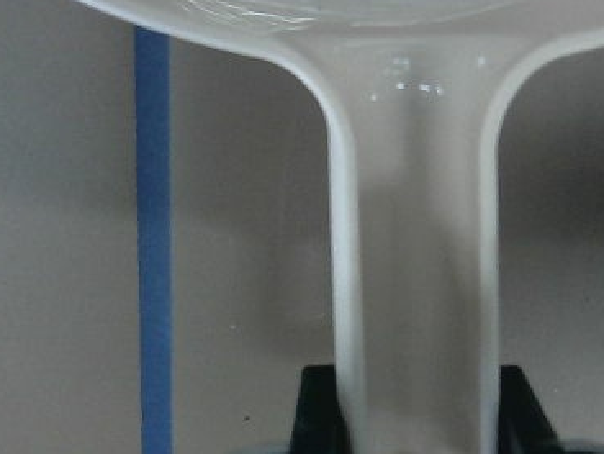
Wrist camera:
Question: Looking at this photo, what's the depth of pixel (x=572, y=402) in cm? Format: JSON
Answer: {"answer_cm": 24.1}

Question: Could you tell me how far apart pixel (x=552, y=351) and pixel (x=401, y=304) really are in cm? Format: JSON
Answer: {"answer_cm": 11.7}

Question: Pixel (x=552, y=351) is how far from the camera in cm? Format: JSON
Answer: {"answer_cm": 23.8}

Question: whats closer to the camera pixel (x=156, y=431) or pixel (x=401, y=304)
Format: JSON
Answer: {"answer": "pixel (x=401, y=304)"}

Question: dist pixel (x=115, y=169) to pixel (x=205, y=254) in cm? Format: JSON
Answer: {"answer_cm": 3.7}

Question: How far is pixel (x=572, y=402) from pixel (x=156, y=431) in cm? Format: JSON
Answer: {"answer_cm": 13.5}

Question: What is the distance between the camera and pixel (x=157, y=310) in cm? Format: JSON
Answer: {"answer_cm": 23.9}

